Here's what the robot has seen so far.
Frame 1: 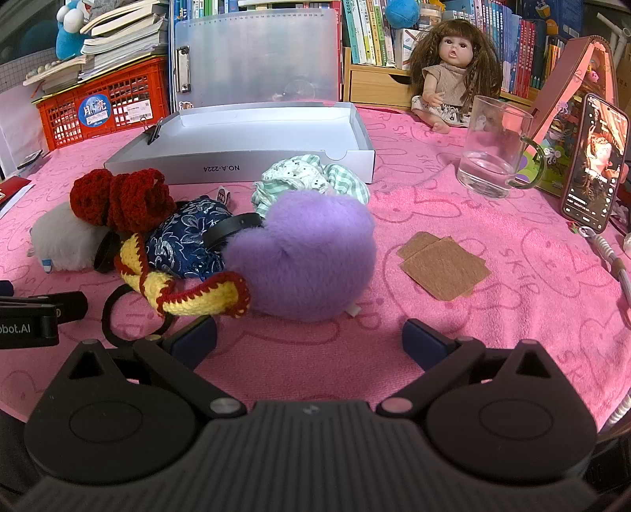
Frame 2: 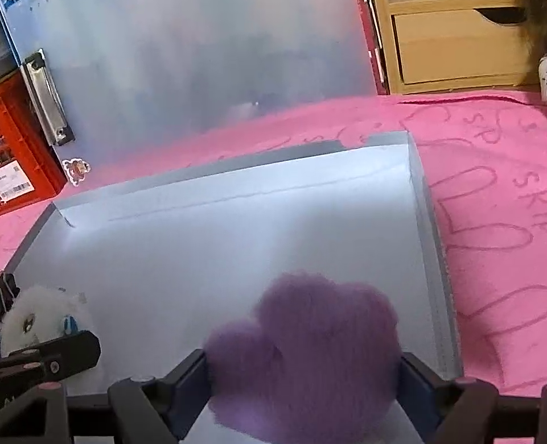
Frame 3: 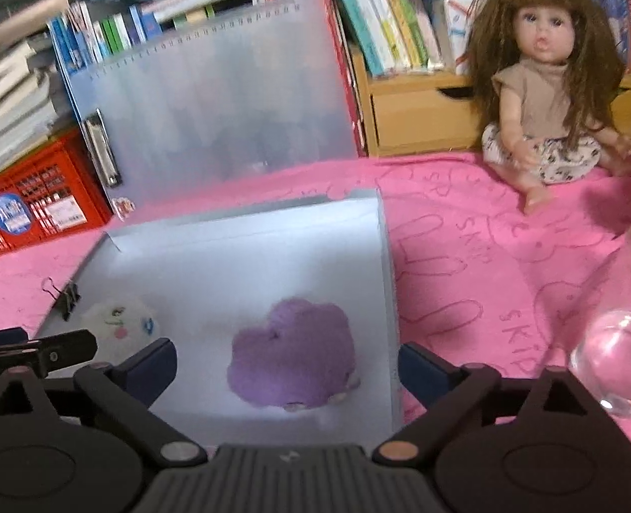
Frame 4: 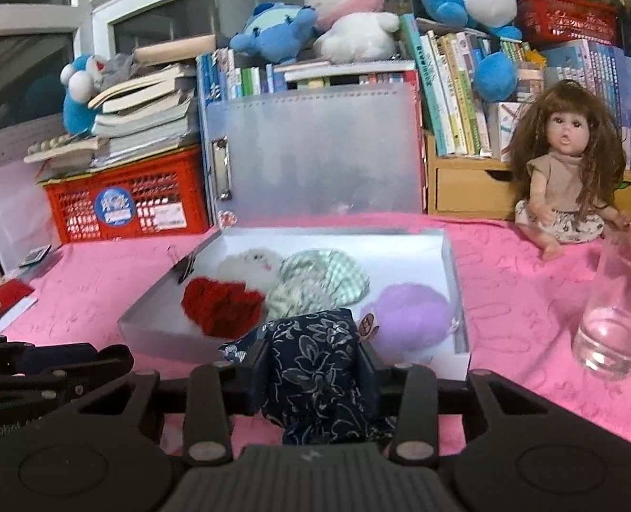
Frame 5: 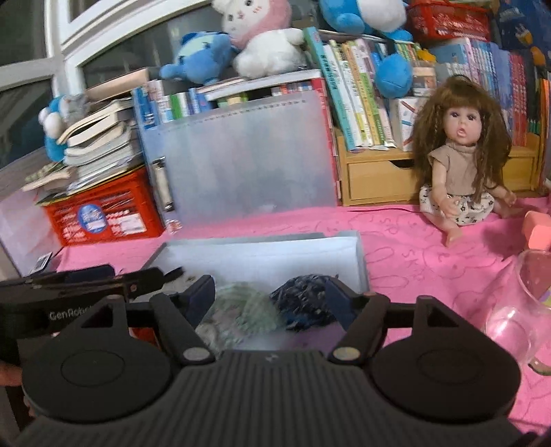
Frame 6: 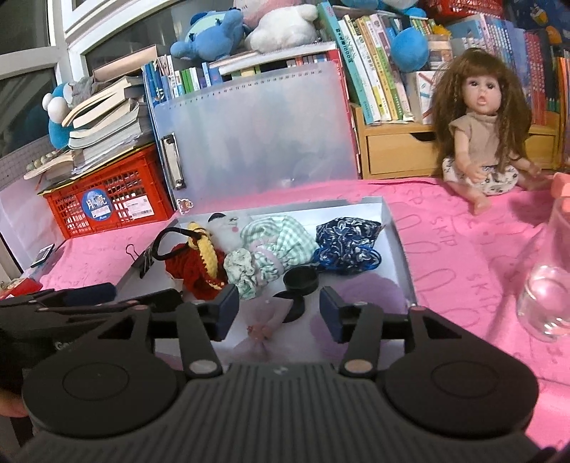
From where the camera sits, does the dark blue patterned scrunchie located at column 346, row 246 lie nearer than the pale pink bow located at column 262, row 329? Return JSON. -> {"estimate": false}
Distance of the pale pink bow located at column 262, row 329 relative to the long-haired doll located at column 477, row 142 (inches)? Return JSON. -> {"estimate_in": 15.3}
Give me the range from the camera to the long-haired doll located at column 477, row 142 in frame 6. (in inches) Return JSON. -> {"estimate_in": 12.0}
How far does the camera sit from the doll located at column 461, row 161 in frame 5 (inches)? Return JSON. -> {"estimate_in": 12.3}
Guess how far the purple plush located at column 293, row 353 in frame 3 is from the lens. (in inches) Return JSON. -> {"estimate_in": 8.1}
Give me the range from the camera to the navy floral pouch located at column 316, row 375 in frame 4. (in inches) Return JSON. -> {"estimate_in": 4.9}
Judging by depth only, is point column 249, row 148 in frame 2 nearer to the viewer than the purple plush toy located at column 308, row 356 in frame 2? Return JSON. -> {"estimate": false}
